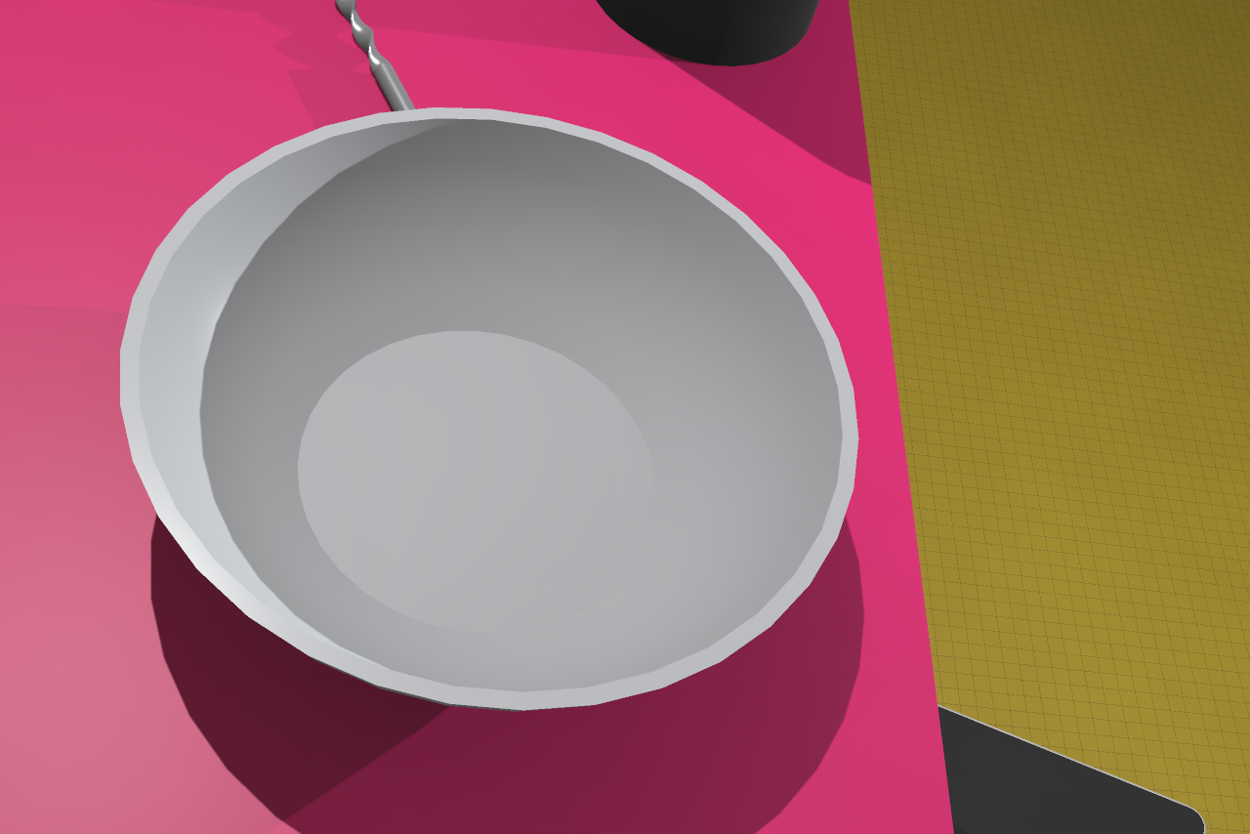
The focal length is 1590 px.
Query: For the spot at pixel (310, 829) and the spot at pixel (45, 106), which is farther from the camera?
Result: The spot at pixel (45, 106).
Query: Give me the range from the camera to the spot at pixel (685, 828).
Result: 273 mm.
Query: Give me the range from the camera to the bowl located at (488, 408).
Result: 311 mm.
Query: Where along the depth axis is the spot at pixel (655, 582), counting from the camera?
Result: 291 mm.
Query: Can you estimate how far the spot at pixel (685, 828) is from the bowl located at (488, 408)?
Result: 90 mm.
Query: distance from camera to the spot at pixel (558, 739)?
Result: 278 mm.
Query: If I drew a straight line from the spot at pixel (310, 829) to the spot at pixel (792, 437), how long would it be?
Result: 110 mm.
